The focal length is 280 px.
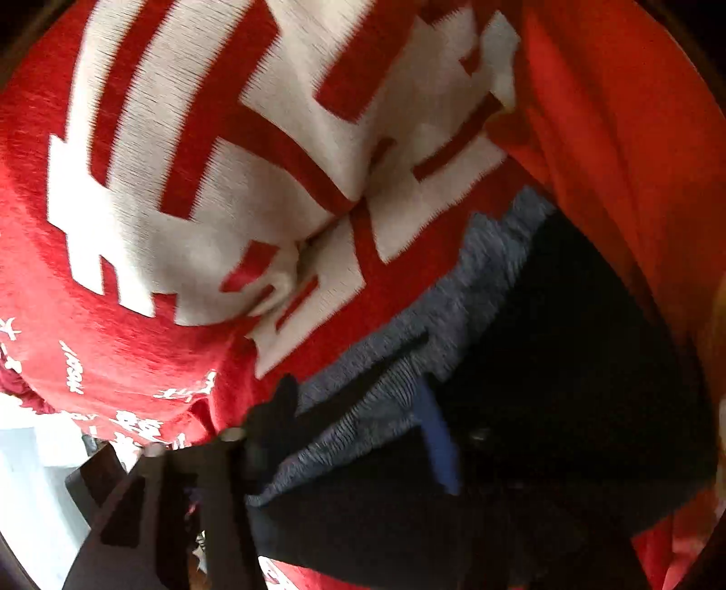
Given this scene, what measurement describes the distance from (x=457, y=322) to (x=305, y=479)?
0.280 ft

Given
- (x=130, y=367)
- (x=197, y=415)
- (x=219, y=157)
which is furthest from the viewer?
(x=197, y=415)

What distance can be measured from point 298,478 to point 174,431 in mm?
626

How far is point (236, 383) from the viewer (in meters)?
0.237

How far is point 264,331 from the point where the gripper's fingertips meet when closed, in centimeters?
10.8

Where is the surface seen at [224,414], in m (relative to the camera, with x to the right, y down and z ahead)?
(-0.141, 0.119, 0.263)

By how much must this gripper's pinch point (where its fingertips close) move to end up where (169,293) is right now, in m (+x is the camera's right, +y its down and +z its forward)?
(-0.117, -0.044, 0.018)

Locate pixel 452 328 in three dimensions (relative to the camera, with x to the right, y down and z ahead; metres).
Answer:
(0.036, 0.009, 0.097)

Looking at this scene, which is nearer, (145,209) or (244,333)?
(145,209)

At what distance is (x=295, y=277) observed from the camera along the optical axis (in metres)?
0.185

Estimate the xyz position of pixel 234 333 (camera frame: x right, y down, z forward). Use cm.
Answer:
(-10.2, 2.4, 22.2)

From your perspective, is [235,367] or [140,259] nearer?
[140,259]

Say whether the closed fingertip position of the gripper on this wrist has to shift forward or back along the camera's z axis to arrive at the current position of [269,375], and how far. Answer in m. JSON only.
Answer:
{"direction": "forward", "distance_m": 0.067}

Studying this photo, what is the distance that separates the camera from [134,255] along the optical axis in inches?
4.44

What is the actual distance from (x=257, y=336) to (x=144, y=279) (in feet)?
0.349

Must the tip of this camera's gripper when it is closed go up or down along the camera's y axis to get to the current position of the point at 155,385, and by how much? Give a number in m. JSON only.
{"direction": "down", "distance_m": 0.070}

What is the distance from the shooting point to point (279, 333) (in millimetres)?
195

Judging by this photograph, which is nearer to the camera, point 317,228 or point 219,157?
point 219,157

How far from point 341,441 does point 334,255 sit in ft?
0.348

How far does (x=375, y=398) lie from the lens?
10.1 centimetres

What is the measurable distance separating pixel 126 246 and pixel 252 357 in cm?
13.8

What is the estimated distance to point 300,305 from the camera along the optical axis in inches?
7.14

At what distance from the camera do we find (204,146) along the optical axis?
88 mm

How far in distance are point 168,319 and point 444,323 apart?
0.597ft

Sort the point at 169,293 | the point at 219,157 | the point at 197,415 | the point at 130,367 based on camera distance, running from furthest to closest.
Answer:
the point at 197,415 → the point at 130,367 → the point at 169,293 → the point at 219,157

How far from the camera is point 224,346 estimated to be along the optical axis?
0.768 ft

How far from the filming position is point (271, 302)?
199 mm
